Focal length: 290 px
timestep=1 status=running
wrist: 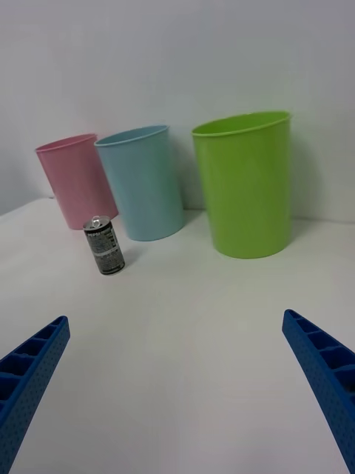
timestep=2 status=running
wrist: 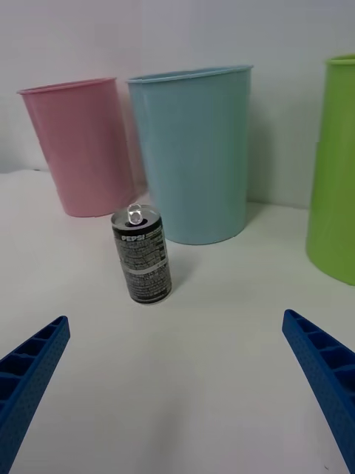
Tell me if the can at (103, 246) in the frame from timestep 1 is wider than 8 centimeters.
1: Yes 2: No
2: No
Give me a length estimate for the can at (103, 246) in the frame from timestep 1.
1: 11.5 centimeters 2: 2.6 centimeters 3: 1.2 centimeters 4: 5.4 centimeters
1: 11.5 centimeters
